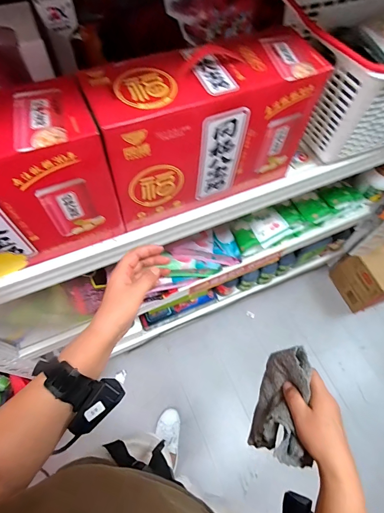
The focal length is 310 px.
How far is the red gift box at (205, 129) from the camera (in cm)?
54.1
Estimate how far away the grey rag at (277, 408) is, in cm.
43.8
